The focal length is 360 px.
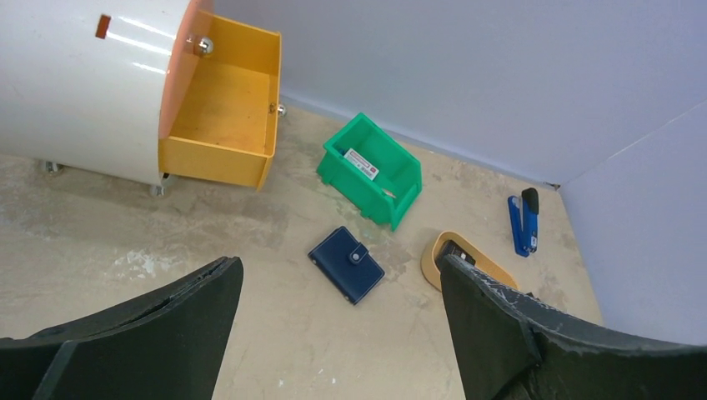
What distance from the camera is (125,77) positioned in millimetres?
315

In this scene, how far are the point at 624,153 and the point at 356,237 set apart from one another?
698 millimetres

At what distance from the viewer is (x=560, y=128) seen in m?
0.79

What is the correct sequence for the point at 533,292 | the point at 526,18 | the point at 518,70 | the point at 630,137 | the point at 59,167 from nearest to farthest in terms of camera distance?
1. the point at 59,167
2. the point at 526,18
3. the point at 518,70
4. the point at 533,292
5. the point at 630,137

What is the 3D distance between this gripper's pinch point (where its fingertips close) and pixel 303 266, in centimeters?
40.4

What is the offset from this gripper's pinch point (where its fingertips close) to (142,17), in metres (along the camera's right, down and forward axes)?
(-0.187, -0.192, 0.172)

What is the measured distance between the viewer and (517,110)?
0.74 metres

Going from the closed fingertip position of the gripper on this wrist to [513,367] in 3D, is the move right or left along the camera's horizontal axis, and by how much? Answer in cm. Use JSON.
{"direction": "right", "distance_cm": 4.3}

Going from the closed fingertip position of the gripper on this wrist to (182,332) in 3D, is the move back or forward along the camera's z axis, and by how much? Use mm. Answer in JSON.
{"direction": "back", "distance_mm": 52}

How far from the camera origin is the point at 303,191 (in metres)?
0.60

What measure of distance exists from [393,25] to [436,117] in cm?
23.1

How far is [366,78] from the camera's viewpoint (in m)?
0.68

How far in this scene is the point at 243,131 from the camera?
1.579 ft

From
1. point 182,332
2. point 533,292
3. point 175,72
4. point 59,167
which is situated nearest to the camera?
point 182,332

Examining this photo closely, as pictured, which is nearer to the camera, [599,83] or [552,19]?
[552,19]

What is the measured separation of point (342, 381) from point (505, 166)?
0.65 meters

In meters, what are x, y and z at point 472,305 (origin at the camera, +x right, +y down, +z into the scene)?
(0.034, 0.031, 0.108)

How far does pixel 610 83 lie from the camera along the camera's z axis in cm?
68.8

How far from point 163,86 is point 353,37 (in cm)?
37.2

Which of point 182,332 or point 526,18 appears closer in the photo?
point 182,332

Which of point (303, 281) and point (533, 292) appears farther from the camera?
point (533, 292)

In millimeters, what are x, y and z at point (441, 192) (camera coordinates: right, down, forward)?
(172, -22, 745)

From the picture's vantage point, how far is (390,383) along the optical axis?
1.668 feet

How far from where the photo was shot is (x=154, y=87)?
12.70 inches

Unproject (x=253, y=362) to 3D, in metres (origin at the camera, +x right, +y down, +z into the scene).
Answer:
(-0.132, 0.200, 0.449)

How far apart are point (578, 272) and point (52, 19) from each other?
968mm

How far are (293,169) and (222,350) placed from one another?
19.97 inches
